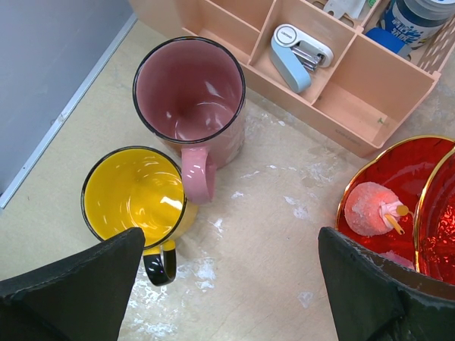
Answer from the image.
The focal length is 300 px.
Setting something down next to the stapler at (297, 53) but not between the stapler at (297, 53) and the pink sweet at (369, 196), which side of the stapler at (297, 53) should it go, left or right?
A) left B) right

A

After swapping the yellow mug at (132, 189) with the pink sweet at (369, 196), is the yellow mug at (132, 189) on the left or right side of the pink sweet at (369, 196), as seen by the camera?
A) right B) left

A

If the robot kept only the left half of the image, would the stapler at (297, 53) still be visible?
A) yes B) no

B

